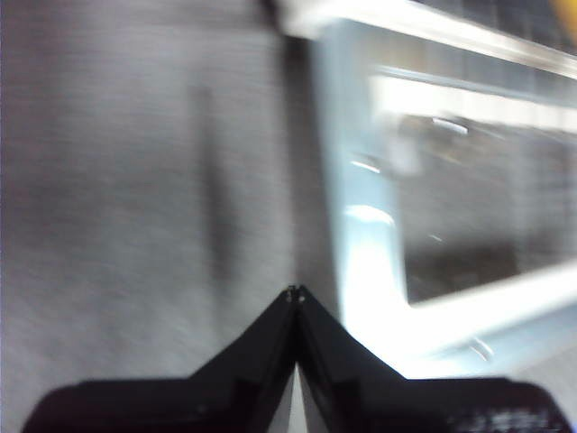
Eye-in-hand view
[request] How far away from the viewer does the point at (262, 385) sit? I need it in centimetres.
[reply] 7.5
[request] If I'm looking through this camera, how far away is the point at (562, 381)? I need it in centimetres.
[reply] 34.0
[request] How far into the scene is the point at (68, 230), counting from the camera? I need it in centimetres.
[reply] 15.5
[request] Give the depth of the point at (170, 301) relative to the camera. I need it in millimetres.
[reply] 174
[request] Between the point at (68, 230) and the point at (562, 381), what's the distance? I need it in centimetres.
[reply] 38.1
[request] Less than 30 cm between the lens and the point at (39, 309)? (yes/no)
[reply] Yes.
